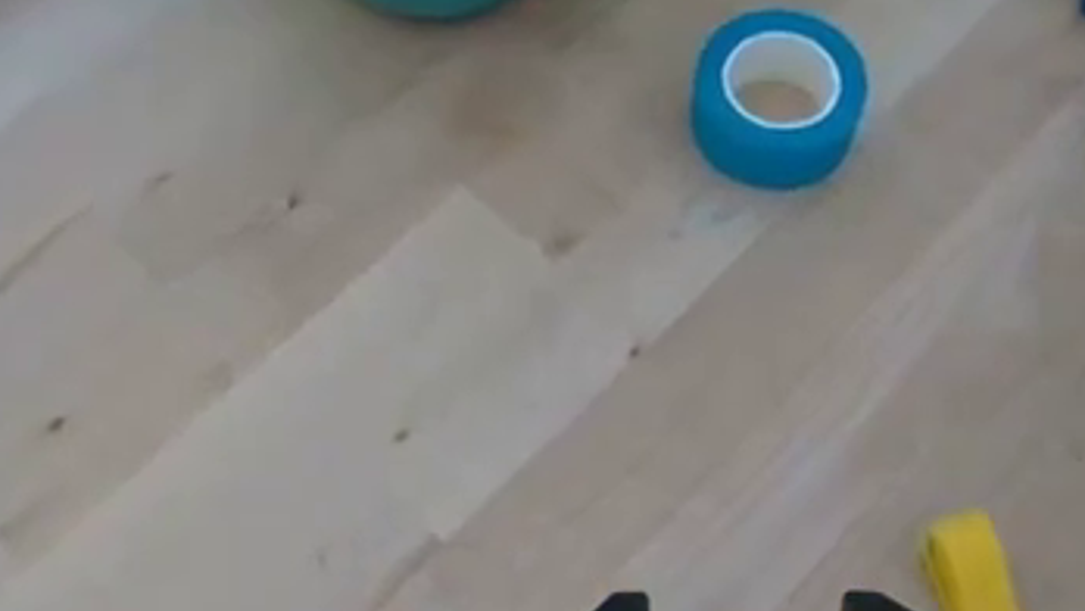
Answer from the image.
camera to the blue tape roll distance pls 370 millimeters.
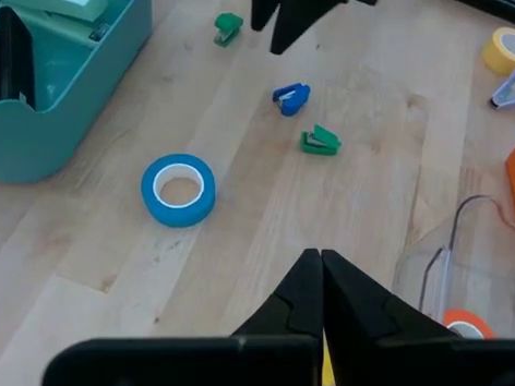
camera to the blue tape roll distance pls 310 millimeters.
